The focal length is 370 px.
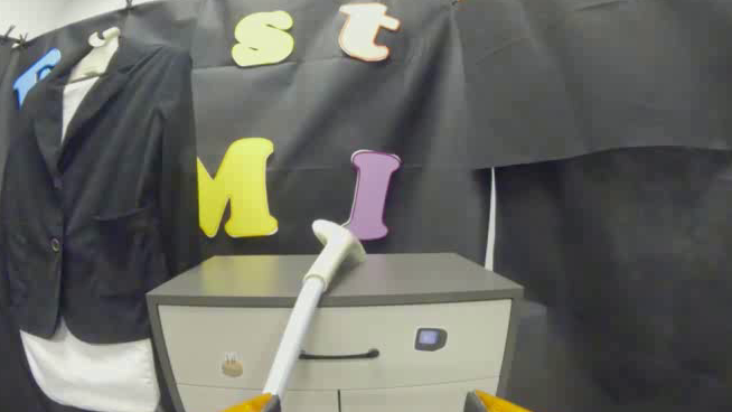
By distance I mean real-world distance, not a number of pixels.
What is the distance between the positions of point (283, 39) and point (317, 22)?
131 millimetres

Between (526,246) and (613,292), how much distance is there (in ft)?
1.064

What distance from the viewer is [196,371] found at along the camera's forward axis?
0.434 m

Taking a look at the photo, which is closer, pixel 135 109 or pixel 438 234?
pixel 135 109

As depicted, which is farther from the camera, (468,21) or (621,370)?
(468,21)

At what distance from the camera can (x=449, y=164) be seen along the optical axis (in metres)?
1.130

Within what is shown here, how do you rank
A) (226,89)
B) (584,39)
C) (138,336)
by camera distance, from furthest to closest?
1. (226,89)
2. (584,39)
3. (138,336)

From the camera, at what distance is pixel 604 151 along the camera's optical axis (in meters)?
0.659

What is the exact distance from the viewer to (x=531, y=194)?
36.38 inches

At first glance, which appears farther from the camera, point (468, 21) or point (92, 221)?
point (468, 21)

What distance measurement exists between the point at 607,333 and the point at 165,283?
873mm

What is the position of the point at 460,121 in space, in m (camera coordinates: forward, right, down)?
(1.127, 0.296, -0.319)

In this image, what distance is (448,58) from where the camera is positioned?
1146mm

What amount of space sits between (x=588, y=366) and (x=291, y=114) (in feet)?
3.634

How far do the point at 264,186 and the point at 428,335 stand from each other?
69.7cm

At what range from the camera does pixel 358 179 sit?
1106mm

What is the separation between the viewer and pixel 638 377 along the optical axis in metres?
0.525

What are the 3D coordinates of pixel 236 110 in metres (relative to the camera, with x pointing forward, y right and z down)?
(1.009, -0.376, -0.336)

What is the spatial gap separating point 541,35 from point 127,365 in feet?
3.932

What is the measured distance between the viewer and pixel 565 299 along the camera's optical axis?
2.557ft

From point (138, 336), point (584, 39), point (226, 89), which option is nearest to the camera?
point (138, 336)

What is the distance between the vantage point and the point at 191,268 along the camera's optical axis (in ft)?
2.000

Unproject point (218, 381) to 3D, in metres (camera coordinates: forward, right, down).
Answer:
(0.438, -0.217, 0.277)
